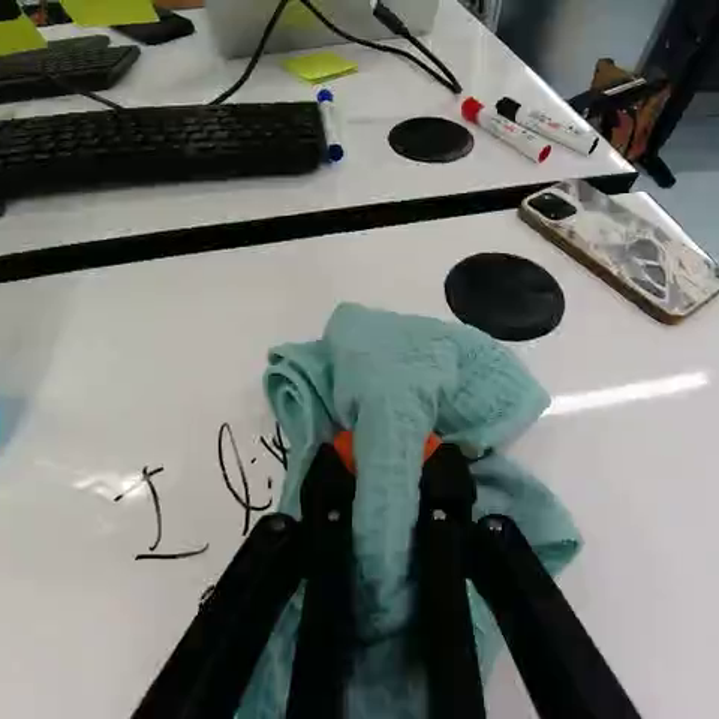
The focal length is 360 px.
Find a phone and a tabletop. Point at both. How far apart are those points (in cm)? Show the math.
Phone: at (623, 247), depth ≈ 28.6 cm
Tabletop: at (27, 629), depth ≈ 15.8 cm
Difference across the image ≈ 42.0 cm
Depth difference = 28.6 − 15.8 = 12.8 cm
Total distance = √(difference across the image² + depth difference²) = √(42.0² + 12.8²) = 43.9 cm
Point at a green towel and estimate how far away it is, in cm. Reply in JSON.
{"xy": [409, 375], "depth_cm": 14.9}
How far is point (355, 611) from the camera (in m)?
0.106
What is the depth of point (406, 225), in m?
0.313
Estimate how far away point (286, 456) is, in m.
0.206
